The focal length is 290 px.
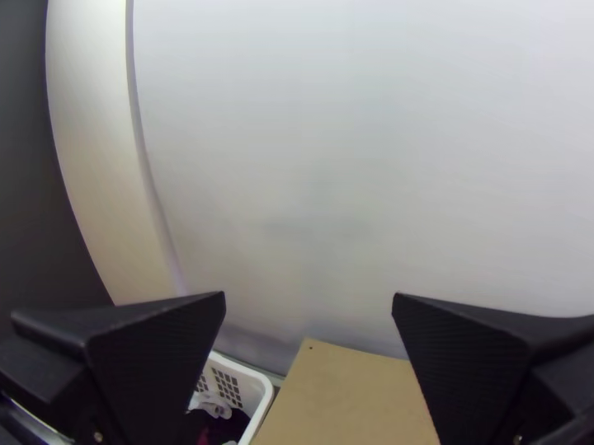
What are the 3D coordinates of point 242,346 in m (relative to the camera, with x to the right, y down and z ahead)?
(-0.188, 0.417, 0.883)

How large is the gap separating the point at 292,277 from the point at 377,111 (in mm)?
409

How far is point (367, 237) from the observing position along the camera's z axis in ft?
1.780

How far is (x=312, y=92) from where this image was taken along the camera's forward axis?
448 millimetres

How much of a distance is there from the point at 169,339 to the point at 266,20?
0.515 m

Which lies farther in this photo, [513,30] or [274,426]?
[274,426]

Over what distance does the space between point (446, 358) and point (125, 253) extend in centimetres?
101.3

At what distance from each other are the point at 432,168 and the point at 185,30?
0.553 metres

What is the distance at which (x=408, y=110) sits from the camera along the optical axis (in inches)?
16.04

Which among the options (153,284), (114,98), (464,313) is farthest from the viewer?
(153,284)

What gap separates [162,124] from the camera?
57.9 cm

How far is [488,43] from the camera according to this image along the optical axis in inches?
11.85

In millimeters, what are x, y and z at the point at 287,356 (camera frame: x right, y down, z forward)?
(-32, 420, 824)

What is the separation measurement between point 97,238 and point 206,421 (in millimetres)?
759

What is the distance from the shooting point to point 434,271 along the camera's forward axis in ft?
1.722

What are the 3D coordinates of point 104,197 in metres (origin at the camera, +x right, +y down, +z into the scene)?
(-0.621, -0.084, 0.763)

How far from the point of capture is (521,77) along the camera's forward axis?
303 mm

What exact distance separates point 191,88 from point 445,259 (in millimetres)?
621

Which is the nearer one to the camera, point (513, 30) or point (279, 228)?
point (513, 30)

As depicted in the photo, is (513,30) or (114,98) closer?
(513,30)

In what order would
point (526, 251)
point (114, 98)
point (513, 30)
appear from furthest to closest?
point (114, 98) > point (526, 251) > point (513, 30)

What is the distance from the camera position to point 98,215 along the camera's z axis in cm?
82.5

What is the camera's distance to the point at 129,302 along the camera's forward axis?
1.026 meters
